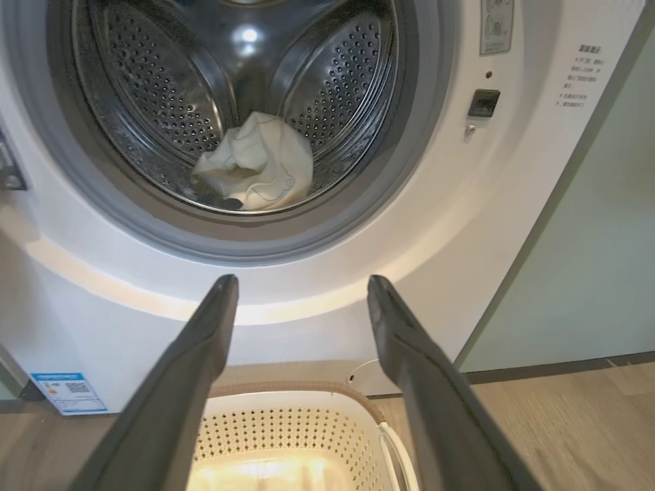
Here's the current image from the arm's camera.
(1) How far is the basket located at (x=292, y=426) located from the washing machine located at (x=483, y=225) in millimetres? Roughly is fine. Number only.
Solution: 360
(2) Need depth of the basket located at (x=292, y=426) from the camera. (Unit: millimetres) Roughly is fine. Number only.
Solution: 462
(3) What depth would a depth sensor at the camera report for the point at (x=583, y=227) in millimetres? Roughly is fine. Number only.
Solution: 377
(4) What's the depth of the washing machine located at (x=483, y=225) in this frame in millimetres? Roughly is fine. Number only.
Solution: 350
